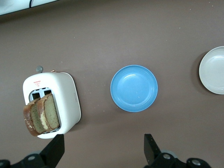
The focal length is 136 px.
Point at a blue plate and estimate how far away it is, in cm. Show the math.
Pixel: (134, 88)
Edge pixels: (117, 105), (151, 71)
Size in pixels = √((151 - 117)² + (105 - 71)²) = 48 px
Physical size ≈ 20.0 cm
Distance from the camera = focal length · physical size / size in pixels = 136 · 20.0 / 48 = 56.7 cm
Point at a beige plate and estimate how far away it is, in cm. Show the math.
Pixel: (214, 70)
Edge pixels: (211, 49), (211, 91)
Size in pixels = 91 - 49 = 42 px
Physical size ≈ 17.4 cm
Distance from the camera = focal length · physical size / size in pixels = 136 · 17.4 / 42 = 56.3 cm
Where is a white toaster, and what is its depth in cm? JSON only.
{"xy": [68, 98], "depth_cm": 48.9}
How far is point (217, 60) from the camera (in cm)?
56.6
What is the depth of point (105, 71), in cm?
59.4
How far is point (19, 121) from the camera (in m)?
0.62
